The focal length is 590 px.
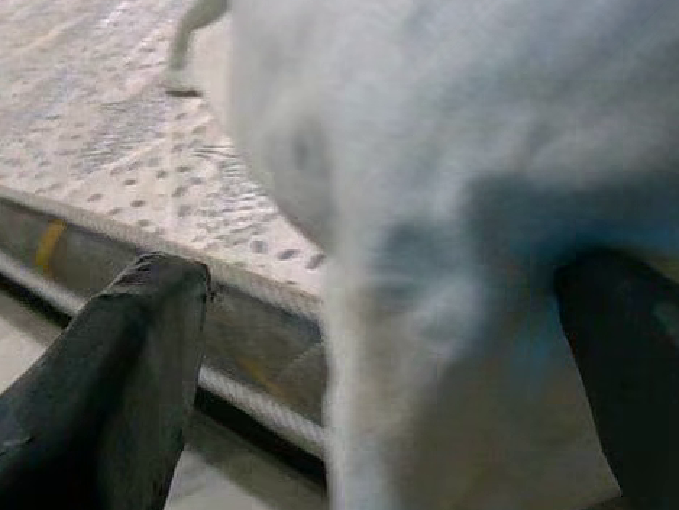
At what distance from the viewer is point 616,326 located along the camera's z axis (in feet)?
0.26

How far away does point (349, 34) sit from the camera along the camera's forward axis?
0.09 meters

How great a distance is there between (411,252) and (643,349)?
0.111 feet

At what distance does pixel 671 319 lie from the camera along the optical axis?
0.07 metres

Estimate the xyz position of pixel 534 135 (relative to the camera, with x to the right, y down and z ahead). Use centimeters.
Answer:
(2.6, -1.6, 7.6)

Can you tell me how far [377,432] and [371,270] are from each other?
31 mm

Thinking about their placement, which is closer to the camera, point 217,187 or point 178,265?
point 178,265

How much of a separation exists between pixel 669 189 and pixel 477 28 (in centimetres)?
3.3

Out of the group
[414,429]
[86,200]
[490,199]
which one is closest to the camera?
[490,199]

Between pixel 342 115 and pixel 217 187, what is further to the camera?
pixel 217 187

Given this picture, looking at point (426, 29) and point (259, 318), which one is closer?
point (426, 29)

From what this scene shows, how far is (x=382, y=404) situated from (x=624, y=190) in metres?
0.05

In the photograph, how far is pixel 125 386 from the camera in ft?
0.22

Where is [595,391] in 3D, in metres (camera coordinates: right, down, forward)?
(0.038, 0.020, 0.086)

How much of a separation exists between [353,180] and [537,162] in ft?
0.09

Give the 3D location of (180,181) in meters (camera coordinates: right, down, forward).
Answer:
(-0.088, -0.041, 0.327)

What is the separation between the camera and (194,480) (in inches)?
29.16

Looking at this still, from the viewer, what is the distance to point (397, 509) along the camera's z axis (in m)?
0.11

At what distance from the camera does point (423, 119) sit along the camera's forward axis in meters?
0.08

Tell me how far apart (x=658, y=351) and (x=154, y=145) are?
34.2 centimetres

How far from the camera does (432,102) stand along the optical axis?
0.08 meters

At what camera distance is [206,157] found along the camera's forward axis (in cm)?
33.0

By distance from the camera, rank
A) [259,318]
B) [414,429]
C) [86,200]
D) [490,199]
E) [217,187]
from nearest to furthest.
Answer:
[490,199] < [414,429] < [259,318] < [217,187] < [86,200]
